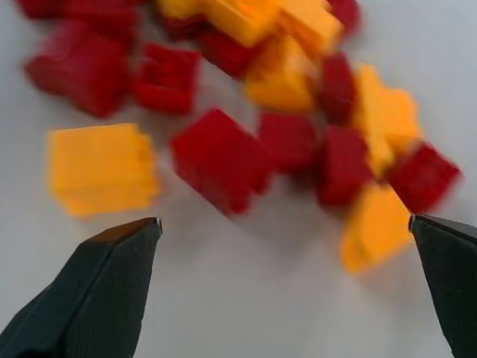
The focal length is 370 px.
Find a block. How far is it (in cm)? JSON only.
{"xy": [100, 165], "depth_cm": 14.8}
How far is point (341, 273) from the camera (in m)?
0.182
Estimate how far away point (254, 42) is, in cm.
20.4
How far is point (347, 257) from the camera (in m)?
0.180
